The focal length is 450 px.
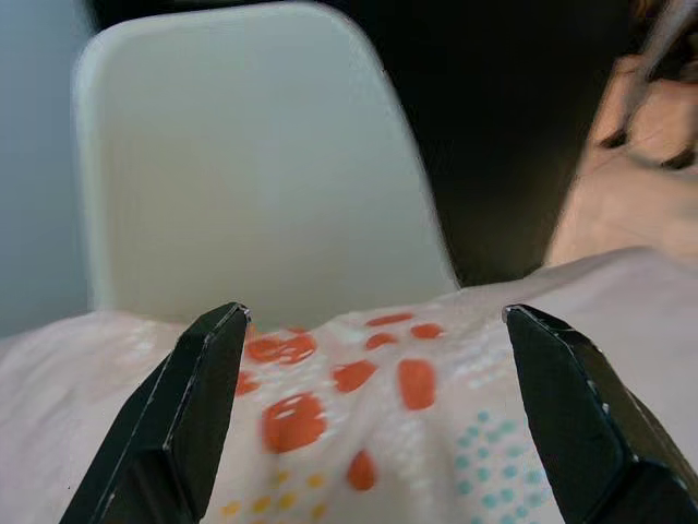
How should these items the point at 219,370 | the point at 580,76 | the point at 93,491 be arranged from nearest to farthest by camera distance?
the point at 93,491 → the point at 219,370 → the point at 580,76

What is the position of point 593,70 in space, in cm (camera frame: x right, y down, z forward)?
(48.6, -37.9, 88.4)

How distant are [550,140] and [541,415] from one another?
91.2 centimetres

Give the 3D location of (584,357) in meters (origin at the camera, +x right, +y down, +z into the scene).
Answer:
(0.043, 0.018, 0.082)

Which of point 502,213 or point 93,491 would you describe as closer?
point 93,491

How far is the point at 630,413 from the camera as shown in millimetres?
71

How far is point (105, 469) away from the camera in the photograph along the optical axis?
6.5cm

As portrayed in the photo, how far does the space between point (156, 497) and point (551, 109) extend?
3.056 ft

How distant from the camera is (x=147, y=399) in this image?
7.5cm

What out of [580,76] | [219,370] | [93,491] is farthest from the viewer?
[580,76]

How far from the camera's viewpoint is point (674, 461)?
6.5 centimetres

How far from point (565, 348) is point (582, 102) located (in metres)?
0.993

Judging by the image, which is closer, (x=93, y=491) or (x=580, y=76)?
(x=93, y=491)

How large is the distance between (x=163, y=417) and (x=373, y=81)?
1.087 feet

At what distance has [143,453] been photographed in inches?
2.60

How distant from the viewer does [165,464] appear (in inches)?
2.67

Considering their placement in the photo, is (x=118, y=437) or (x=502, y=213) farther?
(x=502, y=213)

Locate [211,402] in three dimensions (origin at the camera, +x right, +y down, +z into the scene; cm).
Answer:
(-2.7, 2.7, 8.5)

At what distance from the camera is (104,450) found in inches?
2.66

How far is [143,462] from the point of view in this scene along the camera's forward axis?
0.066 meters

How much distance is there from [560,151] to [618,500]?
0.987 m

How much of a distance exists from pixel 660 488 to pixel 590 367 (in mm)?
21

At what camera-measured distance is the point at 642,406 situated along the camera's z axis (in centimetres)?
7.6
